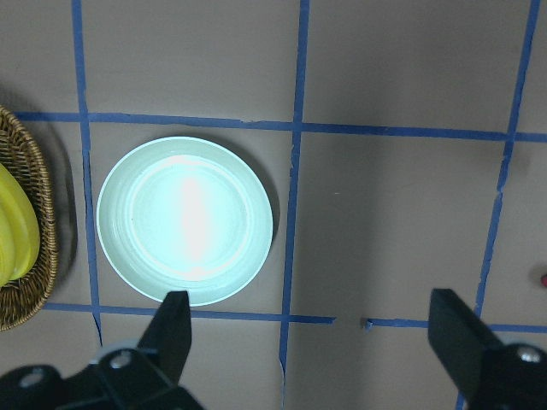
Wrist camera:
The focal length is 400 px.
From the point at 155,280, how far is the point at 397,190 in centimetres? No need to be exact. 30
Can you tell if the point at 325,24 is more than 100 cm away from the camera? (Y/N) N
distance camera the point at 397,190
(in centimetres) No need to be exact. 46
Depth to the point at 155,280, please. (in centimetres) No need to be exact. 48
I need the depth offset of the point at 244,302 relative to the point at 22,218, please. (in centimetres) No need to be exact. 7
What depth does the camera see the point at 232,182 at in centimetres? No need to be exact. 45
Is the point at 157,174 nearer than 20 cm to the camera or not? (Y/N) N
